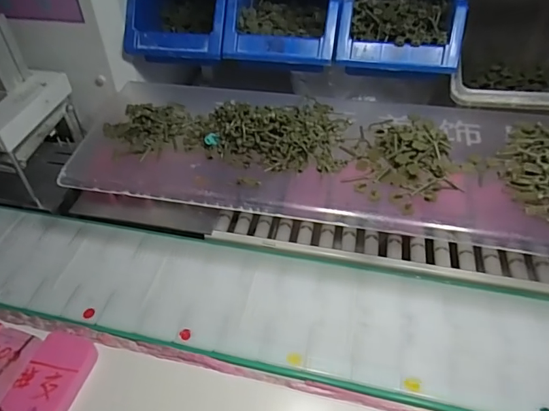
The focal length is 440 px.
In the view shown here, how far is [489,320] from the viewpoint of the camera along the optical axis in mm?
393

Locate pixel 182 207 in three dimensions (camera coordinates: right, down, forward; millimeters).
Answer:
(-110, 3, 514)

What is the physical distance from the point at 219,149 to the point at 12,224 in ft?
0.876

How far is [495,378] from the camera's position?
0.367 m

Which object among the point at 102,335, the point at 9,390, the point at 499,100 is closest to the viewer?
the point at 9,390

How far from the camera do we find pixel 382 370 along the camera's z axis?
0.371 m

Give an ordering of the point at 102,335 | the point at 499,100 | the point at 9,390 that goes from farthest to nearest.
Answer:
the point at 499,100 > the point at 102,335 > the point at 9,390

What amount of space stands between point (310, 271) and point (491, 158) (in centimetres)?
19.2

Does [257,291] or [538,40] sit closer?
[257,291]

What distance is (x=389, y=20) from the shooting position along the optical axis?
18.95 inches

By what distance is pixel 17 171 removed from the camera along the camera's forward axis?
0.469 m

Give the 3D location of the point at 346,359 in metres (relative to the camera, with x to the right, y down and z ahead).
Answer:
(0.059, 0.128, 0.377)

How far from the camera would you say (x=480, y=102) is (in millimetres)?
444

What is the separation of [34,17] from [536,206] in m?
0.553

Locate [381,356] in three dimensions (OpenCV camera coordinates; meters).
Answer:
(0.088, 0.126, 0.378)

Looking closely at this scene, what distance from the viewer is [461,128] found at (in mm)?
441

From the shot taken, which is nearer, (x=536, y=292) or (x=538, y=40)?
(x=536, y=292)

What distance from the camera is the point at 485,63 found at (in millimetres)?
605

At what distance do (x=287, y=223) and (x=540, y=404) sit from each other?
0.268 m

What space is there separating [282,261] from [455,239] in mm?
165

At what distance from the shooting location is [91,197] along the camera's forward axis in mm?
525

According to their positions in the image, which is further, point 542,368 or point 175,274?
point 175,274

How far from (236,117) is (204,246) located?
0.140 metres
